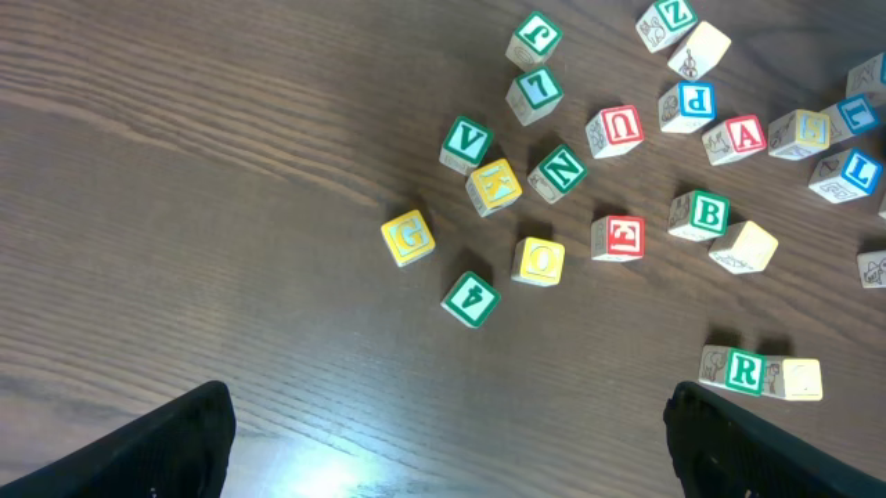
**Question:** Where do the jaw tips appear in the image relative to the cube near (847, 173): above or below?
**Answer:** In the image, the jaw tips are below the cube near (847, 173).

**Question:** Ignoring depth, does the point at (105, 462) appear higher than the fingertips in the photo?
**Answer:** No.

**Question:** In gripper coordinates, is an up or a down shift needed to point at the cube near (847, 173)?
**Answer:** Shift down.

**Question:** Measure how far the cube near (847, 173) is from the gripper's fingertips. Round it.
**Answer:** 43 cm, roughly.

